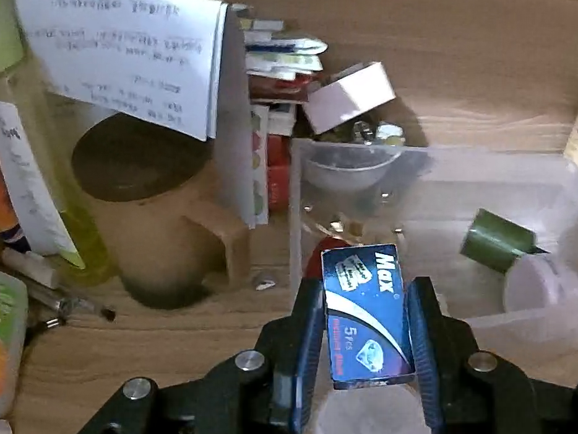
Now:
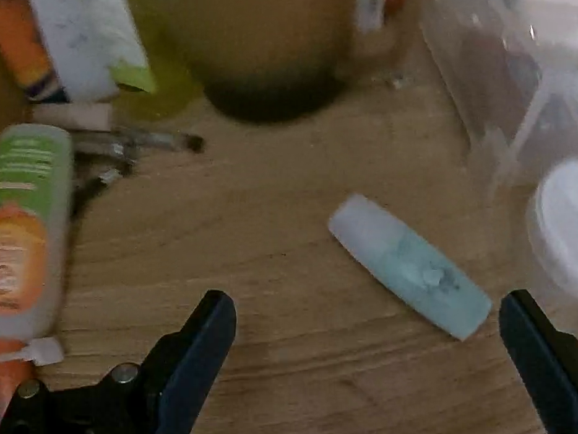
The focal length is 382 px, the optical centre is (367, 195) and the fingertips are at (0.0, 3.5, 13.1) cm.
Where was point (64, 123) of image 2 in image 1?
[23, 272]
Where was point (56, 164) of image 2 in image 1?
[15, 306]
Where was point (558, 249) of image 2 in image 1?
out of view
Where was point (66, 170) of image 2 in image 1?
[22, 310]
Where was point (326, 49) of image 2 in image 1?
[190, 269]
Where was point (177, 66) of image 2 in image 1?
[99, 251]
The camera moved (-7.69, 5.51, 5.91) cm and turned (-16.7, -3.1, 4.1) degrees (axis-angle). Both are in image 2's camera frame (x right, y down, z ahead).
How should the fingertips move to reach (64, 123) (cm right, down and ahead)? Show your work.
Match in image 1: (23, 272)
Lens distortion: too large to triangulate
Estimated depth ≈ 16.1 cm
Right of the camera ≈ -17.0 cm
Down from the camera ≈ -4.0 cm
Offset = (right, down, depth) - fingertips = (-17.0, -4.0, 16.1) - (0.0, 3.5, 13.1) = (-17.0, -7.5, 3.0) cm
Between the fingers? no
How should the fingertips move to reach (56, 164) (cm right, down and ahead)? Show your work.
Match in image 1: (15, 306)
Lens distortion: too large to triangulate
Estimated depth ≈ 13.9 cm
Right of the camera ≈ -15.1 cm
Down from the camera ≈ -1.5 cm
Offset = (right, down, depth) - fingertips = (-15.1, -1.5, 13.9) - (0.0, 3.5, 13.1) = (-15.1, -5.0, 0.8) cm
Between the fingers? no
